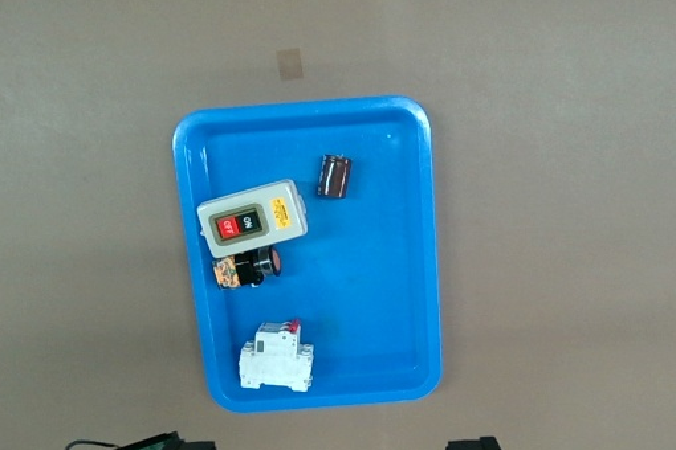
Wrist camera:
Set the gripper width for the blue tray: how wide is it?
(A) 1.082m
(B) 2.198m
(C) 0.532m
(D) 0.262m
(D)
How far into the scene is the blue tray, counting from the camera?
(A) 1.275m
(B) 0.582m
(B)
